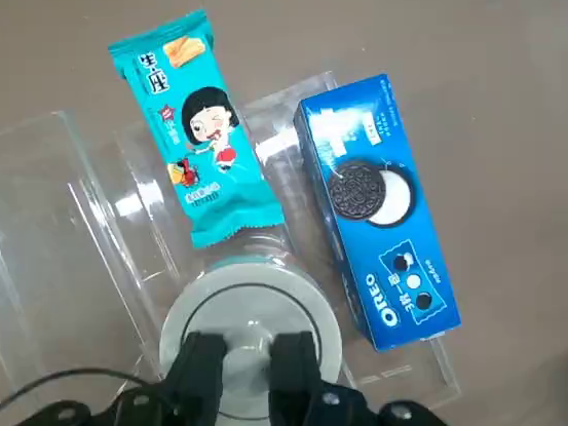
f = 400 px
In the depth comparison of the blue Oreo box seen at 374,206 and the teal snack packet seen at 195,130, the closer one is the teal snack packet.
Looking through the camera, the surface at 135,261 is about 0.332 metres away.
The camera is separated from the surface at 25,79 by 0.325 metres.
The distance between the lens and the surface at 448,34 is 0.353 metres.
